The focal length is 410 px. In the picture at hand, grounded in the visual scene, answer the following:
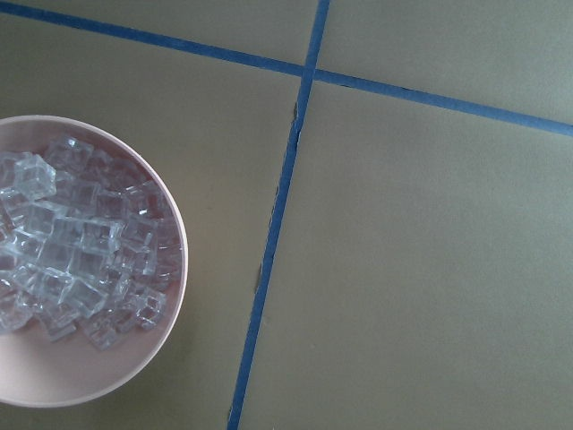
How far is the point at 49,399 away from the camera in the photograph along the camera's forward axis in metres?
0.292

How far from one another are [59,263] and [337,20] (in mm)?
312

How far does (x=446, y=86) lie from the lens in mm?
379

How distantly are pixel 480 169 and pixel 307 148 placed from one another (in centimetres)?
16.1

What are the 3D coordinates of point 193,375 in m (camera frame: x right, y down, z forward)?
(-0.087, 0.150, 0.384)

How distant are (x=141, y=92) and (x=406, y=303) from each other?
311 mm

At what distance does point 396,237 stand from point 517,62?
0.196m

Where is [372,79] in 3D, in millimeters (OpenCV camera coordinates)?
(78, -123, 378)

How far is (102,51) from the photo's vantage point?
374 mm

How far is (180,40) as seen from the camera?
37.5 centimetres

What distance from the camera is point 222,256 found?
381mm

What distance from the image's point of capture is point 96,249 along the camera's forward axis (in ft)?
1.021

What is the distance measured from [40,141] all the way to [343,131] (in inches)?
9.73

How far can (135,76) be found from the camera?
375 mm

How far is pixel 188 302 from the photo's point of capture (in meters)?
0.382

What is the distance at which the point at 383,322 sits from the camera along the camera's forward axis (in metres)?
0.385

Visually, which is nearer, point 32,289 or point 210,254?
point 32,289

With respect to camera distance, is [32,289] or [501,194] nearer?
[32,289]

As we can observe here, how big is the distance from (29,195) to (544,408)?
1.597ft

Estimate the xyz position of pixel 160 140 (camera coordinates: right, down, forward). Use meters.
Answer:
(-0.116, -0.067, 0.378)
